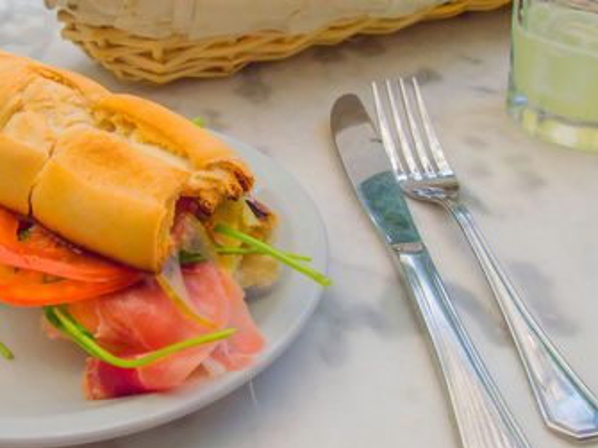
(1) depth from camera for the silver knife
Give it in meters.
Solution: 0.442 m
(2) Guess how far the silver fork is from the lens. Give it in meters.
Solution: 0.442 m
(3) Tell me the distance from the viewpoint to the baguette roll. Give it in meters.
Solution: 0.432 m
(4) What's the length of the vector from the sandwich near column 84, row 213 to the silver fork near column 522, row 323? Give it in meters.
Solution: 0.167 m
